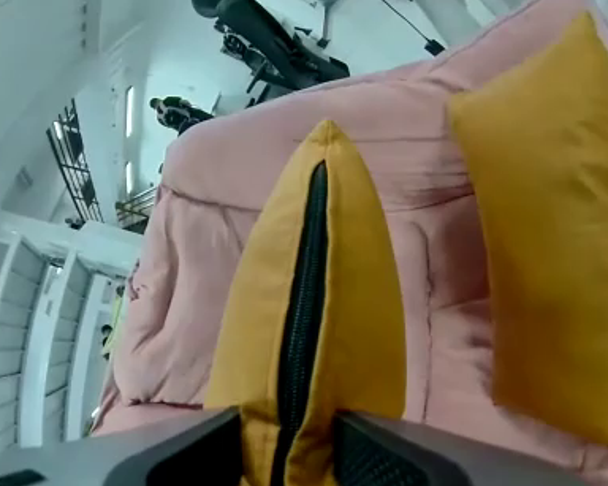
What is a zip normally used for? A zip is used to open and close things such as a fabric cover.
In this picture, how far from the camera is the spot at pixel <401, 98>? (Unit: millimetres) Around 290mm.
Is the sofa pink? Yes, the sofa is pink.
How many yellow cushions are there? Two yellow cushions.
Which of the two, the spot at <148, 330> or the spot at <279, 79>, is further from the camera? The spot at <279, 79>.
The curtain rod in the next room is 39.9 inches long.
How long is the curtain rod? The curtain rod is 39.9 inches long.
